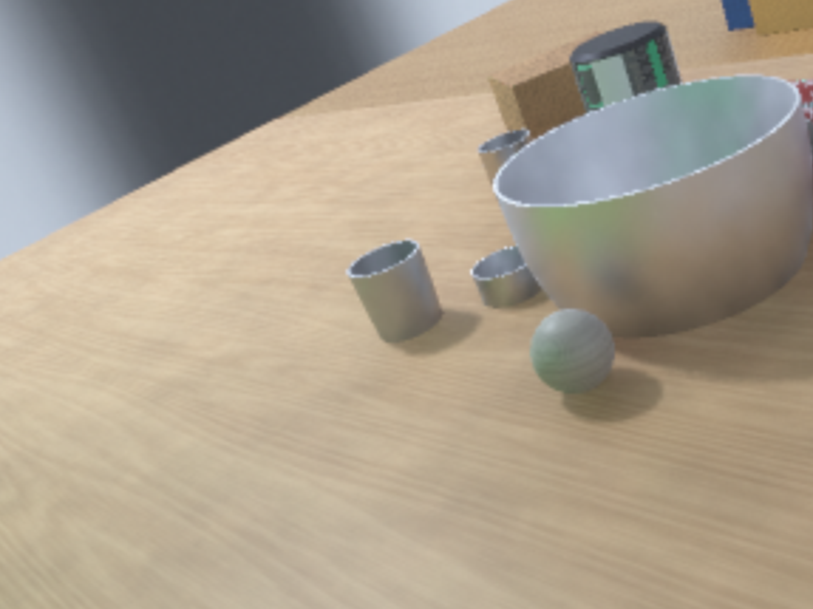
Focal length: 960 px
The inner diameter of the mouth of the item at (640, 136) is 17.2 centimetres.
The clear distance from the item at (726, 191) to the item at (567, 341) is 1.5 centimetres.
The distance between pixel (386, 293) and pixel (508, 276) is 7.8 centimetres.
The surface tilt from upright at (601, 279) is 8 degrees.
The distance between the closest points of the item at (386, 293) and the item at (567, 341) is 13.6 centimetres.
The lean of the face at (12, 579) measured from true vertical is 90 degrees.
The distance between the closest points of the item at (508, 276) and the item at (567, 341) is 10.7 centimetres.
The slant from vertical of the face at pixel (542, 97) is 0 degrees.
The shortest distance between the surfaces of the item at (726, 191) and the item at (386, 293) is 7.3 centimetres.
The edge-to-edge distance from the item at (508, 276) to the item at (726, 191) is 1.2 centimetres.
